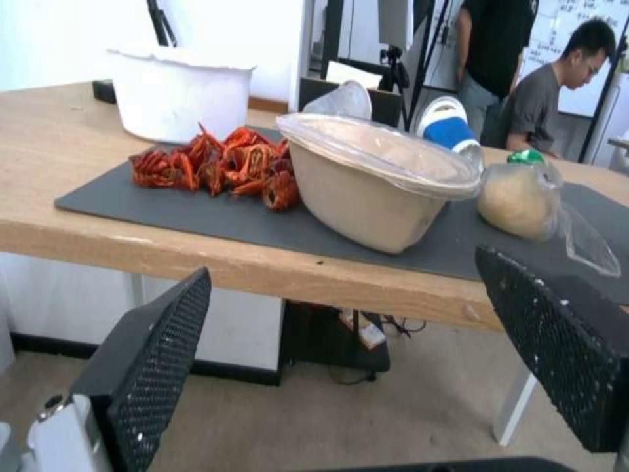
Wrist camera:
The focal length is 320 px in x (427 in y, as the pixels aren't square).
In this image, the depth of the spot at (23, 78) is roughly 31in.
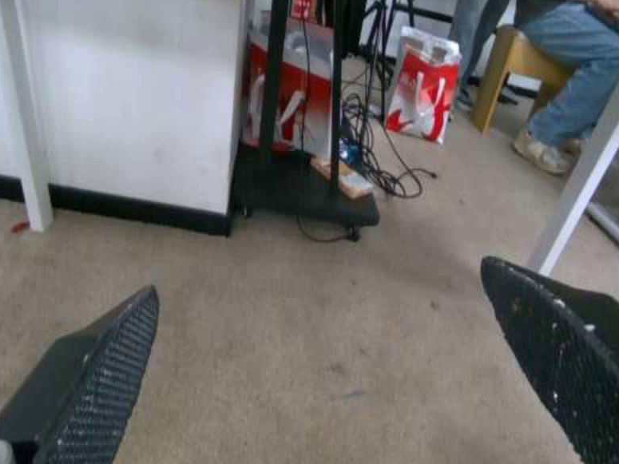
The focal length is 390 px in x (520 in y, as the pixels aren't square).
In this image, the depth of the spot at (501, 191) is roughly 64in.
